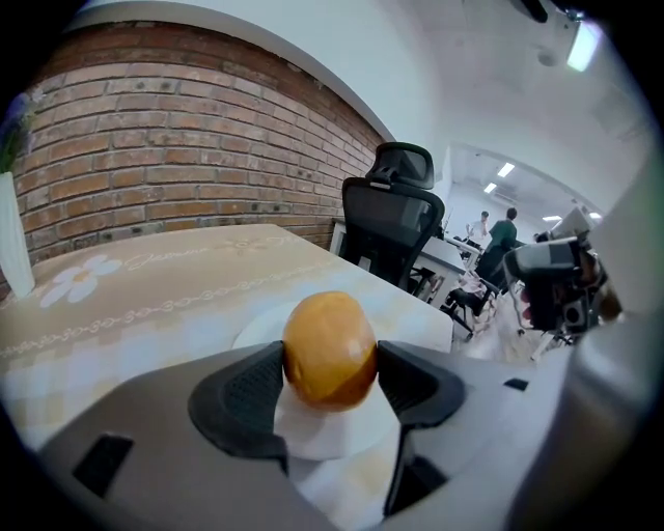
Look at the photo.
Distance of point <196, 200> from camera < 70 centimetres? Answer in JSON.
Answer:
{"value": true}
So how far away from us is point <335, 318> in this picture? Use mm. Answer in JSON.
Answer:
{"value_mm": 86}
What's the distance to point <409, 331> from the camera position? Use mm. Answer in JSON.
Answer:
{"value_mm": 195}
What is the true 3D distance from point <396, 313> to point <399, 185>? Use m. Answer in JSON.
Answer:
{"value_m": 0.549}
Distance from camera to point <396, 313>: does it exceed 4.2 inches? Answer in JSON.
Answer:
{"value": true}
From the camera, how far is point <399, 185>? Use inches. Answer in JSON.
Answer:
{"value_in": 22.1}
